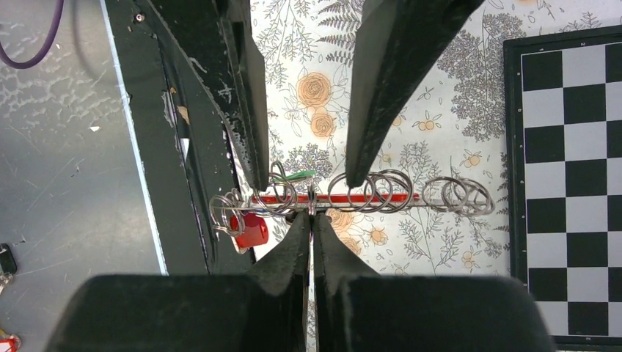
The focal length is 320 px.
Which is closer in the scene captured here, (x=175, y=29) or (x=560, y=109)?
(x=175, y=29)

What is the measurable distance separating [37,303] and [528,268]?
2.108 ft

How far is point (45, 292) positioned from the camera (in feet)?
1.483

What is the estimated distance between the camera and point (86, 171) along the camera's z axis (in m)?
0.423

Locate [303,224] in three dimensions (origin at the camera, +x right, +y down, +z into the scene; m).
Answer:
(-0.004, 0.017, 0.123)

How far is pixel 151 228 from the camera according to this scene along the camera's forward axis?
41.3cm

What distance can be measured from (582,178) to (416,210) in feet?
0.524

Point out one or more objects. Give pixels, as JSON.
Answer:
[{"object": "keyring chain", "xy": [382, 192]}]

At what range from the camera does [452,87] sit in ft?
1.111

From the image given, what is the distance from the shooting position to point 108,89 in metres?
0.407

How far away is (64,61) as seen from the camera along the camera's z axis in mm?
416

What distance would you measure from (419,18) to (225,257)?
376 millimetres

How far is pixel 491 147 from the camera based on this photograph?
13.24 inches

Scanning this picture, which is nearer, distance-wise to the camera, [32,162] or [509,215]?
[509,215]

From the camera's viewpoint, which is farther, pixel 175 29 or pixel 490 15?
pixel 490 15

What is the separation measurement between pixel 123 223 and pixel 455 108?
435mm

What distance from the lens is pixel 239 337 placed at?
0.099 ft

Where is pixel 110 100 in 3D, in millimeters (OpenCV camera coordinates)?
(-264, -103, 408)
